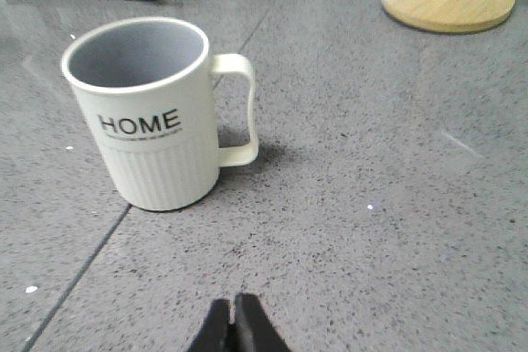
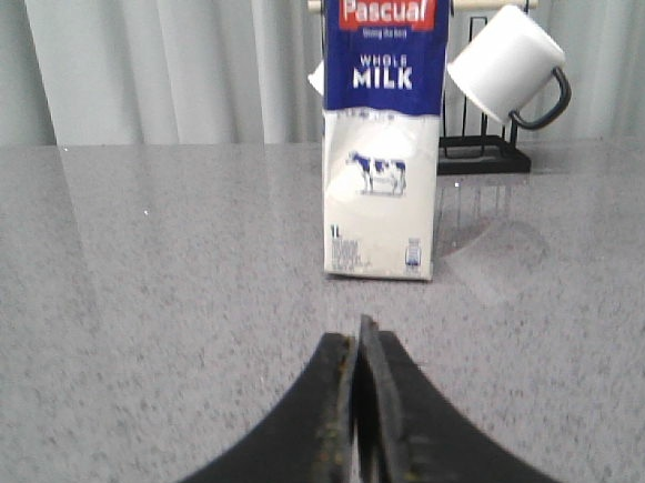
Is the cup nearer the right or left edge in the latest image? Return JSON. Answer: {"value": "right"}
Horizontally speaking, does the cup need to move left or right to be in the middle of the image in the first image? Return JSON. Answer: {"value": "right"}
